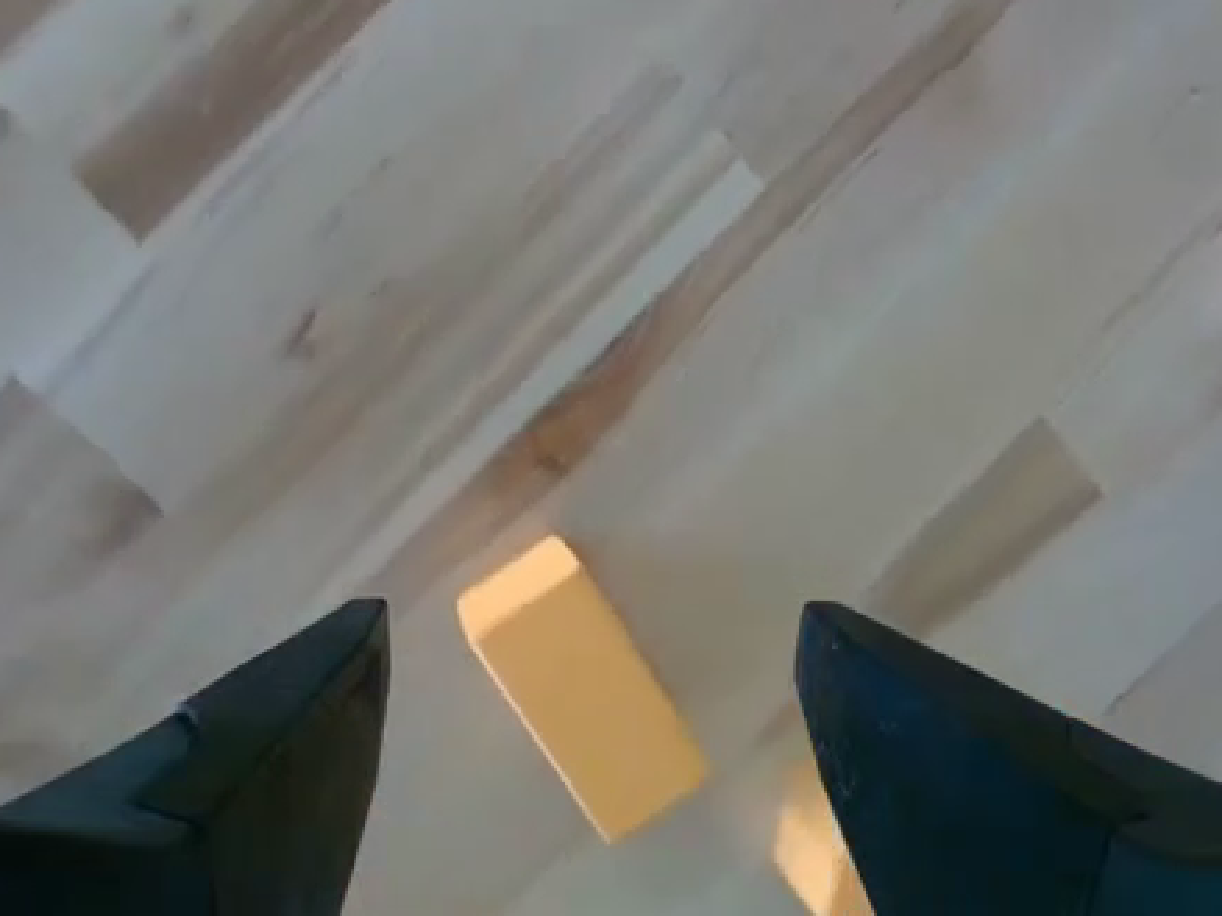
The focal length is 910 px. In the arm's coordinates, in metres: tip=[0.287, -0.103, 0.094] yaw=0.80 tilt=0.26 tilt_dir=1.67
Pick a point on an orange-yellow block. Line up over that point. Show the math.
Orange-yellow block: pixel (549, 636)
Spot straight below the gripper: (495, 504)
Gap right in the image ≈ 0.007 m
Gap up in the image ≈ -0.023 m
Image right, in the arm's axes = (cos(yaw), sin(yaw)) = (cos(0.80), sin(0.80)) = (0.697, 0.717)
Image up, in the arm's axes = (-sin(yaw), cos(yaw)) = (-0.717, 0.697)
Move = gap right · image right + gap up · image up = 0.007 · (0.697, 0.717) + (-0.023) · (-0.717, 0.697) = (0.021, -0.011) m
New position = tip + move = (0.287, -0.103) + (0.021, -0.011) = (0.308, -0.114) m
Length of the move = √(0.021² + (-0.011)²) = 0.024 m
Lined up to begin with (within 0.02 m)? 0.024 ≥ 0.02, so no
